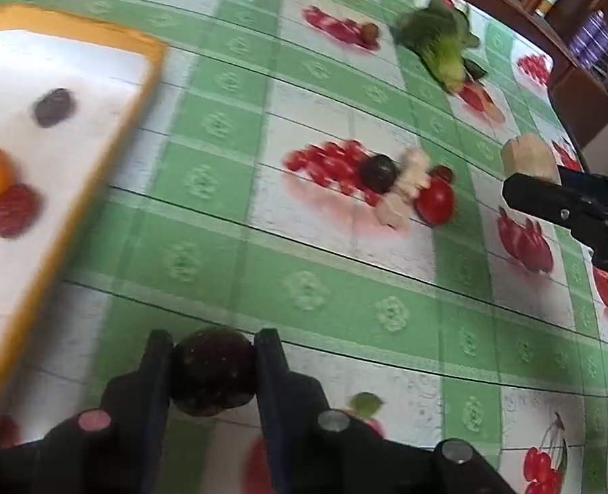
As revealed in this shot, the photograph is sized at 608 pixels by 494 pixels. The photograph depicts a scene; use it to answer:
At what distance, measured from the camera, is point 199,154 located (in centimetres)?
23.8

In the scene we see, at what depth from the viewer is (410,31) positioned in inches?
15.77

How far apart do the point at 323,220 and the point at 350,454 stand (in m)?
0.192

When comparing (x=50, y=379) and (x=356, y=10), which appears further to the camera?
(x=356, y=10)

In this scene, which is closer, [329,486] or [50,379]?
[329,486]

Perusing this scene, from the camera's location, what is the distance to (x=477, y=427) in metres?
0.233

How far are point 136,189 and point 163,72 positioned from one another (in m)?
0.106

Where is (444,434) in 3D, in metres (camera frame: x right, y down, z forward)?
(0.089, 0.110, 0.220)

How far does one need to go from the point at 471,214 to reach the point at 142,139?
0.260 meters

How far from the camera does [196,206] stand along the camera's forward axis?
0.724 ft

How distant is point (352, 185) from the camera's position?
278 mm

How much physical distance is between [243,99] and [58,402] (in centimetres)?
22.6

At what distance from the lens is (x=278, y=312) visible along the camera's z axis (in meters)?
0.212

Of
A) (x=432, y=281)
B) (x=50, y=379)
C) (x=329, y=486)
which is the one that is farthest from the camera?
(x=432, y=281)

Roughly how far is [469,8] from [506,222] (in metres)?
0.401

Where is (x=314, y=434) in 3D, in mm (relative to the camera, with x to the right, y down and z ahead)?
(3, 36, 75)

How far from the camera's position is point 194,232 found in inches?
8.38

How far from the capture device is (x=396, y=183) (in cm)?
27.1

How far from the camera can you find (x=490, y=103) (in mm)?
466

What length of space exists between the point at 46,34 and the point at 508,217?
402 mm

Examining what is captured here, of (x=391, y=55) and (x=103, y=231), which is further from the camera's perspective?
(x=391, y=55)

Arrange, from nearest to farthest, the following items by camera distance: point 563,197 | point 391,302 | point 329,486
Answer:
1. point 329,486
2. point 563,197
3. point 391,302

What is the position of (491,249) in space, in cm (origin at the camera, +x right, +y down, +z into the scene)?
(15.7, 0.3, 31.8)
